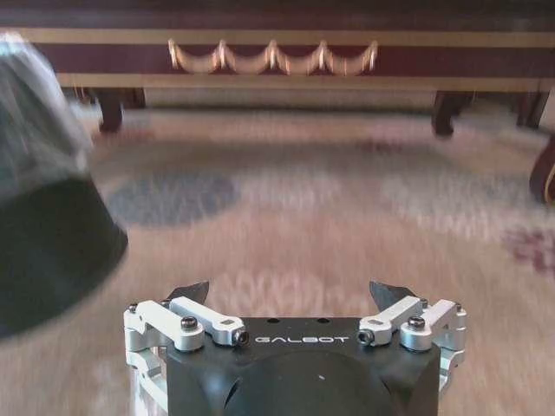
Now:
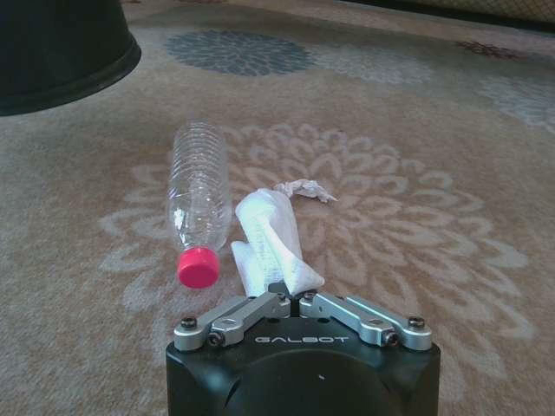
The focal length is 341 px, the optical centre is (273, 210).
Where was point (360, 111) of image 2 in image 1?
[286, 244]
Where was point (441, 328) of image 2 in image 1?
out of view
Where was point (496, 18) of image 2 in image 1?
[382, 112]
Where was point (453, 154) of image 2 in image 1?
[367, 274]
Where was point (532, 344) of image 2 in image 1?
out of view
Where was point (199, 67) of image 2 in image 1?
[138, 225]
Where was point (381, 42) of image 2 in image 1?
[294, 157]
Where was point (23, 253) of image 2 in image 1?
out of view
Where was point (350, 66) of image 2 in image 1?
[272, 192]
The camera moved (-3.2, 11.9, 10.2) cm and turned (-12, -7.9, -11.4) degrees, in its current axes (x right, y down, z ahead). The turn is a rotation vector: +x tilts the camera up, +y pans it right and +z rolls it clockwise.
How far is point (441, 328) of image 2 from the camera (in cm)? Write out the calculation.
Same point in image 1: out of view, so can't triangulate
Estimated depth: about 28.9 cm
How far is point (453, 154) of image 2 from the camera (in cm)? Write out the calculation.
Same point in image 1: (367, 274)
Lens distortion: small
Without the rotation = (367, 274) rotated by (12, 7.9, 11.4) degrees = (409, 226)
Shift in y = 226 - 154 = 72 px
Pixels from centre = 226 - 210 = 16 px
Depth = (focal length * move down - pixels from centre * move ahead) / shift = (341 * 11.9 - 16 * 10.2) / 72 = (4057.9 - 163.2) / 72 = 3894.7 / 72 = 54.1 cm
